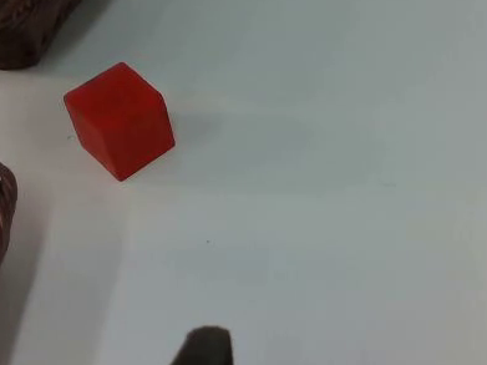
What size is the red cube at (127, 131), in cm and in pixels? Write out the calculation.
True size: about 6.7 cm
Edges: (96, 76), (146, 163)
Size in pixels = sqrt((146 - 96)^2 + (163 - 76)^2) = 100 px
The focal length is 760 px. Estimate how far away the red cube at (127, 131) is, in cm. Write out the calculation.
Distance from the camera = focal length * true size / size in pixels = 760 * 6.7 / 100 = 50.9 cm
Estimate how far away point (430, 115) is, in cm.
52.9
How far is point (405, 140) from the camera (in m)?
0.516
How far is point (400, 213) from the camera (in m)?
0.475
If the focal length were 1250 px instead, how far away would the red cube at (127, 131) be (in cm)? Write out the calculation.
Distance from the camera = focal length * true size / size in pixels = 1250 * 6.7 / 100 = 83.8 cm
